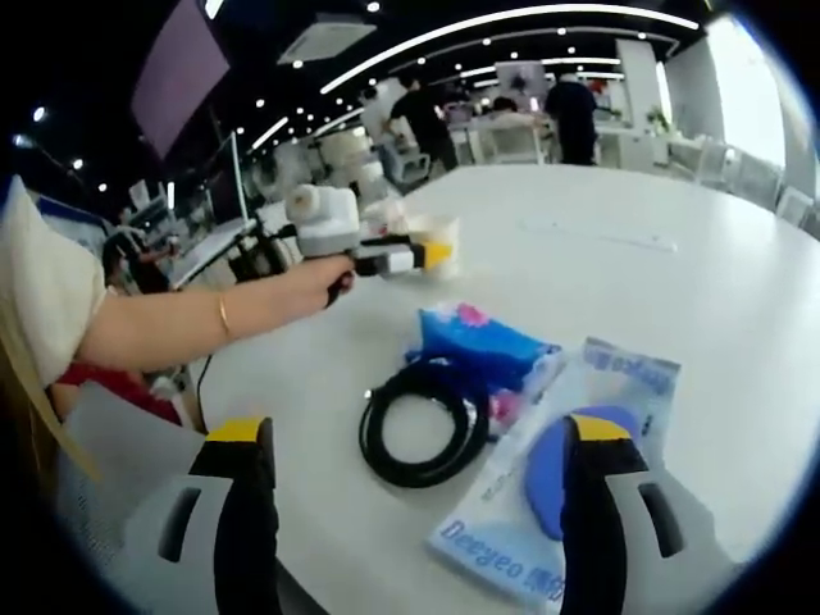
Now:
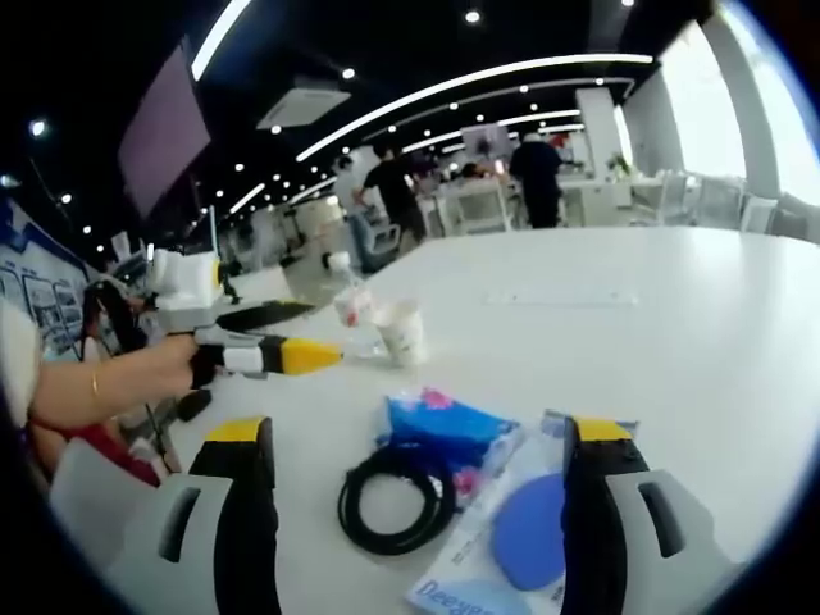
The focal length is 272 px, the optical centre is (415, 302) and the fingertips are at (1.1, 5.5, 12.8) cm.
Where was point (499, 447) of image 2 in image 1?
[540, 369]
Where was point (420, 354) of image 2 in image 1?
[456, 268]
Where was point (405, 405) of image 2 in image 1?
[439, 319]
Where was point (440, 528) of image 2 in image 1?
[470, 458]
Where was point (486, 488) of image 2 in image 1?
[524, 415]
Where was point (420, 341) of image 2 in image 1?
[456, 256]
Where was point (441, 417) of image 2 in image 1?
[477, 333]
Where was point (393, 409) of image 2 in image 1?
[426, 323]
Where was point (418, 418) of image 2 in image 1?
[452, 333]
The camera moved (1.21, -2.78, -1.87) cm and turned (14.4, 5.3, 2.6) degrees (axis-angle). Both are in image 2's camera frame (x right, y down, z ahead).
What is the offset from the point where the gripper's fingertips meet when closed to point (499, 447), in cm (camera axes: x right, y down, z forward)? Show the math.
Match in image 1: (540, 369)
Lens distortion: significant, but it mostly cancels in the depth
Without the rotation = (540, 369) rotated by (-14.4, -5.3, -2.6) degrees = (526, 438)
Parallax in x = 526 − 499 = 27 px
Pixels from centre = 526 − 415 = 111 px
Depth = (focal length × move right − pixels from centre × move ahead) ÷ parallax = (272 × 1.21 − 111 × (-1.87)) ÷ 27 = (329.12 − (-207.57)) ÷ 27 = 536.69 ÷ 27 = 19.9 cm
Right of the camera ≈ 7.1 cm
Down from the camera ≈ 12.3 cm
From the fingertips = (right, down, depth) − fingertips = (7.1, 12.3, 19.9) − (1.1, 5.5, 12.8) = (6.0, 6.8, 7.1) cm
Between the fingers? no
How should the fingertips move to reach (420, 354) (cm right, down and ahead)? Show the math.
Match in image 1: (456, 268)
Lens distortion: too large to triangulate
Depth by eye ≈ 39.1 cm
Right of the camera = (x − centre x) × depth ÷ focal length = (420 − 415) × 39.1 ÷ 272 = 0.7 cm
Down from the camera = (y − centre y) × depth ÷ focal length = (354 − 302) × 39.1 ÷ 272 = 7.5 cm
From the fingertips = (right, down, depth) − fingertips = (0.7, 7.5, 39.1) − (1.1, 5.5, 12.8) = (-0.4, 2.0, 26.3) cm
Between the fingers? no
